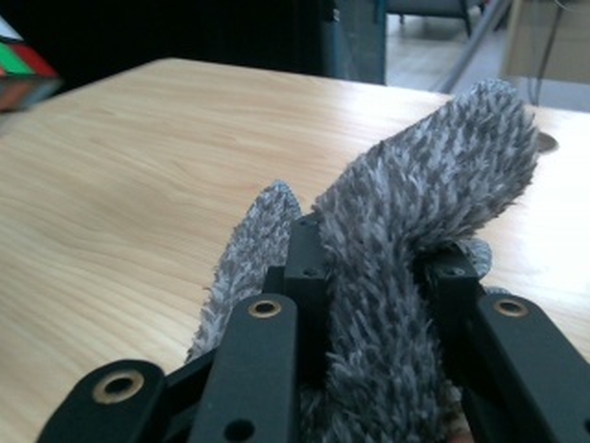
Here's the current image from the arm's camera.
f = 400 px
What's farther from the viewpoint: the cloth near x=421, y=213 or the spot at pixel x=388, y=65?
The spot at pixel x=388, y=65
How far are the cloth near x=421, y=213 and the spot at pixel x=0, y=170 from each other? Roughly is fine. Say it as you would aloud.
Forty-three centimetres
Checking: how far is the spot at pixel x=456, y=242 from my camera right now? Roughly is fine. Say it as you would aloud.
Eight centimetres
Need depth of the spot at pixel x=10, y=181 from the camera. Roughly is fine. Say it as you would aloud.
Thirty-seven centimetres
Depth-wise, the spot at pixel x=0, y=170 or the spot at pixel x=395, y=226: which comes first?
The spot at pixel x=395, y=226
